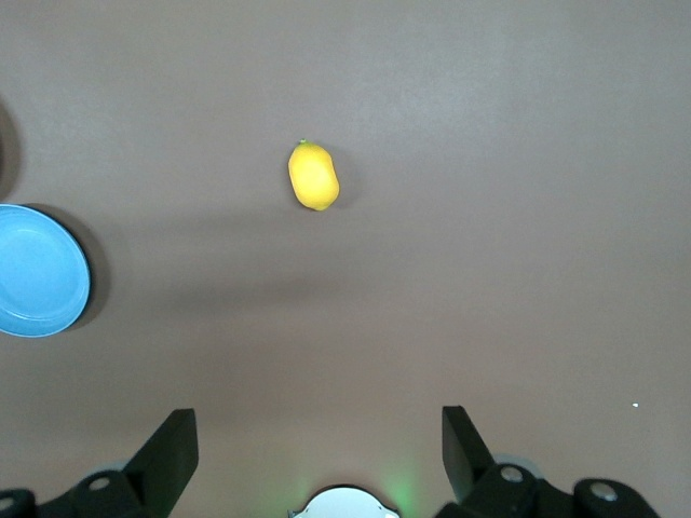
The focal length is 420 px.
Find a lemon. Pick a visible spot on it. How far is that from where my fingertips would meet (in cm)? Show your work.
Where the fingertips would meet: pixel (320, 412), depth ≈ 16.4 cm
Lemon: pixel (310, 164), depth ≈ 52.1 cm
Forward = object depth - fingertip depth = 52.1 - 16.4 = 35.7 cm
Right of the fingertips ≈ -3.6 cm
Down from the fingertips ≈ -17.9 cm
Total distance = sqrt(forward^2 + right^2 + down^2) = sqrt(35.7^2 + (-3.6)^2 + (-17.9)^2) = 40.1 cm
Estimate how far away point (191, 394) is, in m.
0.666
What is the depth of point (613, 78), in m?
0.530
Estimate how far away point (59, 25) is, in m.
0.529
